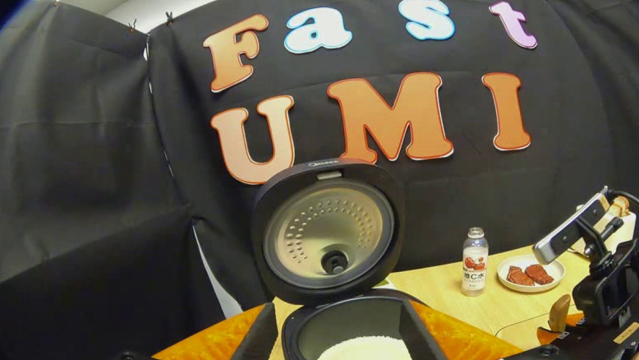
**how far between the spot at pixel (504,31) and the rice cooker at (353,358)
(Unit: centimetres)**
Straight line: 117.9 cm.

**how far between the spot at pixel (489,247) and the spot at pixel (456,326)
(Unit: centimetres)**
Straight line: 84.9 cm.

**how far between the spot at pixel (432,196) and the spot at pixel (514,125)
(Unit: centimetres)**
Straight line: 40.2 cm.

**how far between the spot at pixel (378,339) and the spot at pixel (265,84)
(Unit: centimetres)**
Straight line: 86.5 cm.

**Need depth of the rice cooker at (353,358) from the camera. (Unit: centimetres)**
About 32.5 cm from the camera.

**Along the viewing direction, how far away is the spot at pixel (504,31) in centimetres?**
I'd say 63.0 cm.

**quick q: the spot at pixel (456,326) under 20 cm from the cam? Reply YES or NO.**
YES.

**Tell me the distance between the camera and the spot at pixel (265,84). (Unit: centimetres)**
Approximately 82.3 cm.

